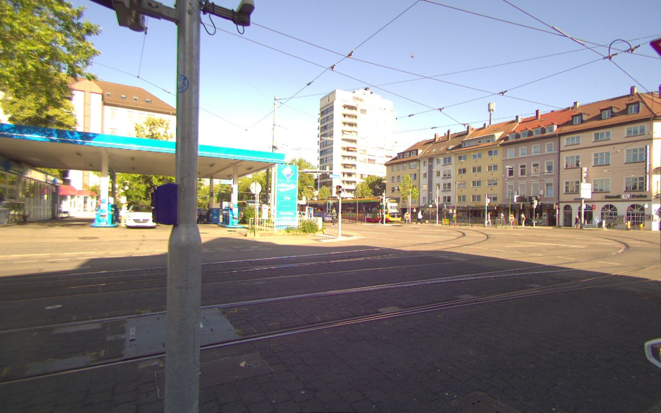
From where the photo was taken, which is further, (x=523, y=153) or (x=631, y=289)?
(x=523, y=153)

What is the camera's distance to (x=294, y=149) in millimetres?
32902

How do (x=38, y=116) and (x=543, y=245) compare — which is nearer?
(x=543, y=245)

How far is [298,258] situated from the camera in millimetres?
9299

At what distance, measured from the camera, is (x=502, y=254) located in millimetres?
10928

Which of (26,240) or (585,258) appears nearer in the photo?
(585,258)

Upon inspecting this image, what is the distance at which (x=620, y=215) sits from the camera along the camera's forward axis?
156 feet

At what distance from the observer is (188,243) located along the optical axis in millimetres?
13922

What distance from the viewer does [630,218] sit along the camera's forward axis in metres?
46.8

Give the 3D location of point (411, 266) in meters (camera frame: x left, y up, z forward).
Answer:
(-1.89, -1.32, 8.15)

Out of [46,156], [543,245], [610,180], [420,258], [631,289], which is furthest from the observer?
[610,180]

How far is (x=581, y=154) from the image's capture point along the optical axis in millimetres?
51900

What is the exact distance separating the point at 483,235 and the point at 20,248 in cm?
2079

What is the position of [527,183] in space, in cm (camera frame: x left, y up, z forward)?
(-3392, 417, 5900)

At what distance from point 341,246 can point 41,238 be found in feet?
41.0

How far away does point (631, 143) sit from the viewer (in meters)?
46.7

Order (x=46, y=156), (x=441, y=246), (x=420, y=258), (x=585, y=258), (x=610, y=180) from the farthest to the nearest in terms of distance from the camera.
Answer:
(x=610, y=180) → (x=46, y=156) → (x=441, y=246) → (x=585, y=258) → (x=420, y=258)

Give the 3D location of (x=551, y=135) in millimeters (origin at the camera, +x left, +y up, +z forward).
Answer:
(-35971, 11589, 55738)

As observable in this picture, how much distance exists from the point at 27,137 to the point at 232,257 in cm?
1602

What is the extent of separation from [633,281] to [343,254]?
6.72 m

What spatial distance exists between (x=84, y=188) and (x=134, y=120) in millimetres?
11591

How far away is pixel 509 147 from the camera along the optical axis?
2448 inches

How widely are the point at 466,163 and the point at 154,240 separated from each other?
6649 cm
